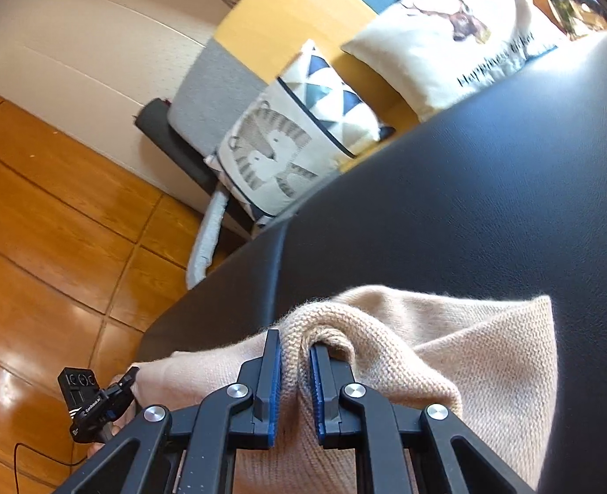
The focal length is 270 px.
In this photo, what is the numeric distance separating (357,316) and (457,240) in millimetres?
103

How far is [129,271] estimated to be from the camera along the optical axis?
1.05 m

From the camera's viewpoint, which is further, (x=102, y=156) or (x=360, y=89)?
(x=102, y=156)

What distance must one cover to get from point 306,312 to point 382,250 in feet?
0.40

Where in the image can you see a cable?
[15,472]

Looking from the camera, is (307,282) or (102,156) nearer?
(307,282)

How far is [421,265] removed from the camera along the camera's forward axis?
0.593 feet

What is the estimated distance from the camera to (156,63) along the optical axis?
827mm

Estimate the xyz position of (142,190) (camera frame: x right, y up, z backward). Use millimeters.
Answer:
(-864, 325, -1273)

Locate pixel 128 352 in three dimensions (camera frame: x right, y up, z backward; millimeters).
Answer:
(-715, -419, -887)

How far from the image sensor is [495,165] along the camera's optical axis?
16.1 cm

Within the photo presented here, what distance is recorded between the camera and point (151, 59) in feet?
2.65

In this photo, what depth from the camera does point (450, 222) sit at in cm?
17.6

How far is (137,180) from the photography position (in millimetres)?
1270

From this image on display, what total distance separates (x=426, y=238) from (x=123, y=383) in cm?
42.4

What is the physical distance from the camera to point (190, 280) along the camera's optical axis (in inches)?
27.64

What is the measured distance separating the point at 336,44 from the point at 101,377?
4.458 feet

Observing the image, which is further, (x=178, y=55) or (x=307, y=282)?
(x=178, y=55)
